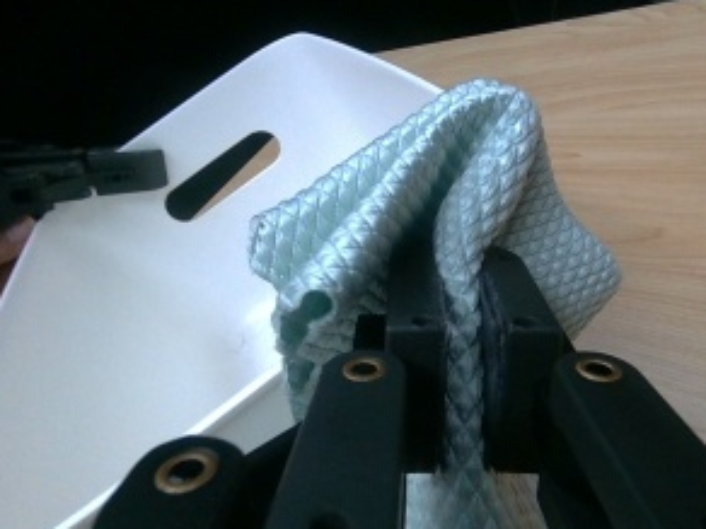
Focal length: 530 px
distance camera to the spot at 151,491 - 0.06 m
excess range of the spot at 235,264 relative to the spot at 477,266 - 0.26 m
distance from camera to the spot at 533,416 - 0.08 m
farther from viewpoint the spot at 131,221 vs the spot at 670,320 - the spot at 131,221
the spot at 10,341 camera distance - 0.25 m
the spot at 533,416 ↔ the spot at 131,221 distance - 0.30 m
